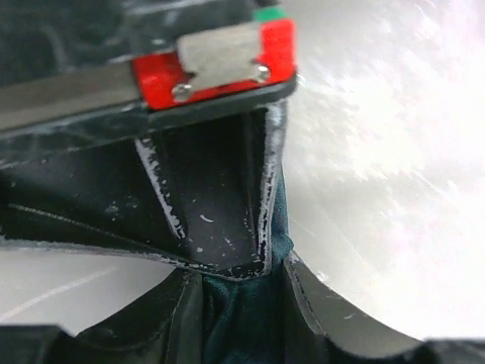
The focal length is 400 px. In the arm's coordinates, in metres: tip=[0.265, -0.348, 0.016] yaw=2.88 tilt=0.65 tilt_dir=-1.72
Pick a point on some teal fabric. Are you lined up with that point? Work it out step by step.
Teal fabric: pixel (241, 345)
Going straight down, the gripper lands at: (244, 259)
Offset right in the image ≈ 0.002 m
Offset up in the image ≈ -0.017 m
Image right, in the arm's axes = (cos(yaw), sin(yaw)) = (cos(2.88), sin(2.88)) = (-0.966, 0.259)
Image up, in the arm's axes = (-sin(yaw), cos(yaw)) = (-0.259, -0.966)
Move = offset right * image right + offset up * image up = 0.002 * (-0.966, 0.259) + (-0.017) * (-0.259, -0.966) = (0.002, 0.017) m
New position = tip + move = (0.265, -0.348) + (0.002, 0.017) = (0.267, -0.331) m
Length of the move = sqrt(0.002^2 + 0.017^2) = 0.017 m
Lined up (within 0.02 m)? 0.017 < 0.02, so yes
